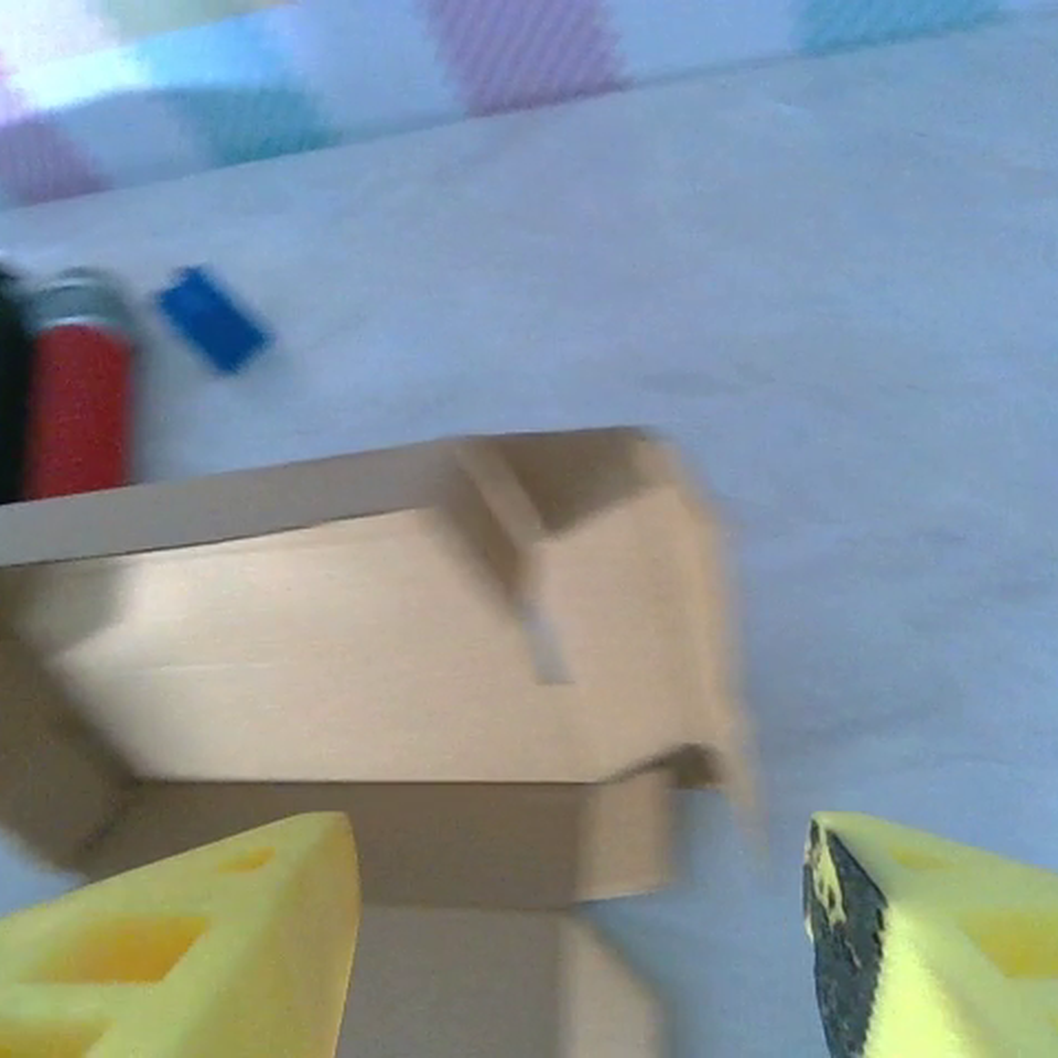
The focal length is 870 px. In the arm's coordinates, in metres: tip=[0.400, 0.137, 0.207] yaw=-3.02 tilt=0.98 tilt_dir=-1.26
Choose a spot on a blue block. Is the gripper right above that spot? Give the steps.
Blue block: pixel (212, 320)
Where the gripper would land: (761, 948)
Gap right in the image ≈ -0.225 m
Gap up in the image ≈ 0.276 m
Image right, in the arm's axes = (cos(yaw), sin(yaw)) = (cos(-3.02), sin(-3.02)) = (-0.993, -0.121)
Image up, in the arm's axes = (-sin(yaw), cos(yaw)) = (0.121, -0.993)
Move = gap right × image right + gap up × image up = -0.225 × (-0.993, -0.121) + 0.276 × (0.121, -0.993) = (0.257, -0.247) m
New position = tip + move = (0.400, 0.137) + (0.257, -0.247) = (0.657, -0.110) m
Distance to move = √(0.257² + (-0.247)²) = 0.356 m
Lined up (within 0.02 m)? 0.356 ≥ 0.02, so no
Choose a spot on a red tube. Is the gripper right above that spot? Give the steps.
Red tube: pixel (80, 408)
Where the gripper would land: (761, 948)
Gap right in the image ≈ -0.288 m
Gap up in the image ≈ 0.235 m
Image right, in the arm's axes = (cos(yaw), sin(yaw)) = (cos(-3.02), sin(-3.02)) = (-0.993, -0.121)
Image up, in the arm's axes = (-sin(yaw), cos(yaw)) = (0.121, -0.993)
Move = gap right × image right + gap up × image up = -0.288 × (-0.993, -0.121) + 0.235 × (0.121, -0.993) = (0.314, -0.199) m
New position = tip + move = (0.400, 0.137) + (0.314, -0.199) = (0.714, -0.062) m
Distance to move = √(0.314² + (-0.199)²) = 0.372 m
Lined up (within 0.02 m)? 0.372 ≥ 0.02, so no
